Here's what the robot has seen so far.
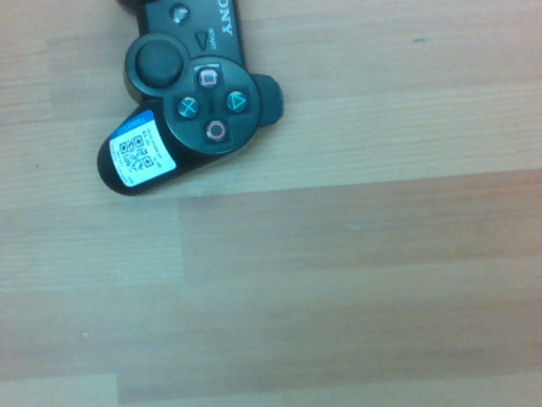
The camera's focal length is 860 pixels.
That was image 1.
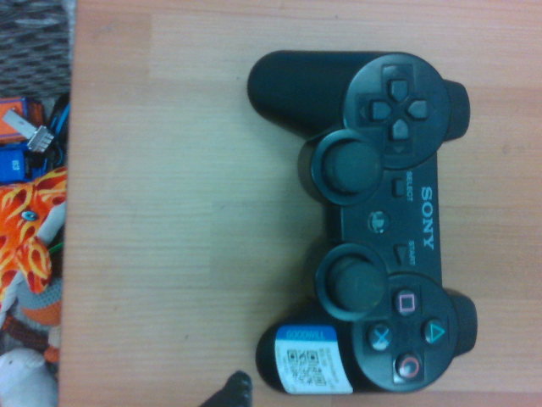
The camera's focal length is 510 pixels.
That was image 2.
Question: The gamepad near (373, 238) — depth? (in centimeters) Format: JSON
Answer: {"answer_cm": 20.8}

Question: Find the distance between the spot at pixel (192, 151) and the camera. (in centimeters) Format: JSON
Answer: {"answer_cm": 24.5}

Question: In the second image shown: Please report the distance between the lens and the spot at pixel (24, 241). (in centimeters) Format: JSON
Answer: {"answer_cm": 62.8}

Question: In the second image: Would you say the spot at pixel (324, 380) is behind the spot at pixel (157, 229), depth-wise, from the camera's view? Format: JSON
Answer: {"answer": false}

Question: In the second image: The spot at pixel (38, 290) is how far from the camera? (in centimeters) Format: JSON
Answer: {"answer_cm": 62.7}

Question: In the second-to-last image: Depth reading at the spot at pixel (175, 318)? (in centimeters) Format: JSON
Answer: {"answer_cm": 43.8}

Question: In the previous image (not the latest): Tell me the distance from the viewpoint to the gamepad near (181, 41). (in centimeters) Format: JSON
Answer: {"answer_cm": 40.2}

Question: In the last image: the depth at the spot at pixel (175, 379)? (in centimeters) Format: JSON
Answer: {"answer_cm": 24.4}

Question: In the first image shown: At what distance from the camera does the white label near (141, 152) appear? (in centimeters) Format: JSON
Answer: {"answer_cm": 41.1}

